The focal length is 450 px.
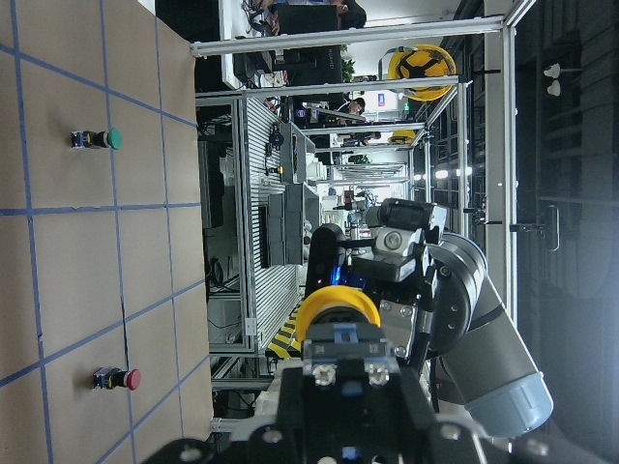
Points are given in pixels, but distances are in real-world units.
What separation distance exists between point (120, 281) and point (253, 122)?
1.11m

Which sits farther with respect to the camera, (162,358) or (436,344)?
(162,358)

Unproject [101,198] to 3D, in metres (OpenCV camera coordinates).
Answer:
(-0.420, -0.064, 0.882)

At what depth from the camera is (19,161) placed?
678 mm

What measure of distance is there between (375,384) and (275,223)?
194.4 centimetres

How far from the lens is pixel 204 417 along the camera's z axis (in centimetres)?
138.2

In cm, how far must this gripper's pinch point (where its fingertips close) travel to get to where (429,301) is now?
10.8

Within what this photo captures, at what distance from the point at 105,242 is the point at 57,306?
0.18 meters

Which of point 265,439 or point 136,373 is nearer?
point 265,439

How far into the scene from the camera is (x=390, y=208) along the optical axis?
225mm

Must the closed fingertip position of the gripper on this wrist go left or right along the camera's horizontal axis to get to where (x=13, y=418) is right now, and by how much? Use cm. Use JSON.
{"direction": "left", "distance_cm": 45.4}

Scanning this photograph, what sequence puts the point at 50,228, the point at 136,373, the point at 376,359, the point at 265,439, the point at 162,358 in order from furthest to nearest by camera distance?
1. the point at 162,358
2. the point at 136,373
3. the point at 50,228
4. the point at 376,359
5. the point at 265,439

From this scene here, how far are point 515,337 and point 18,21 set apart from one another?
0.80 meters

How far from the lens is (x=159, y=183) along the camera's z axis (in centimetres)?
112.5

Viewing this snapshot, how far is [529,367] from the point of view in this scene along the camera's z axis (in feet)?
1.30

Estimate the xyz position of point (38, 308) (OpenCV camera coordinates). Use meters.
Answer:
(-0.438, 0.123, 0.708)

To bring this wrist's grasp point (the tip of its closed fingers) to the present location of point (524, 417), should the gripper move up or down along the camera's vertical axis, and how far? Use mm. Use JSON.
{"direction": "down", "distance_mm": 101}

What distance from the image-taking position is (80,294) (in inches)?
32.07

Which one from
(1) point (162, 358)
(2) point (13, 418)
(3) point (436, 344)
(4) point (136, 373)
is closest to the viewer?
(3) point (436, 344)

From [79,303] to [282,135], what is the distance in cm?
162.7

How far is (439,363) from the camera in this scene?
457mm

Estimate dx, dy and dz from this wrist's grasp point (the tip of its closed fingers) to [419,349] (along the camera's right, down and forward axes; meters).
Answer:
(0.046, 0.006, 0.084)

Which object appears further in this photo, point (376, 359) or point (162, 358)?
point (162, 358)

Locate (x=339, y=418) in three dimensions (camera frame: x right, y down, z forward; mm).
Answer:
(7, 52, 125)

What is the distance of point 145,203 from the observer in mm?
1055

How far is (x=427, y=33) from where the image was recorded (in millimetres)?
1185

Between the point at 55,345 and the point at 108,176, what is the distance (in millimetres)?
345
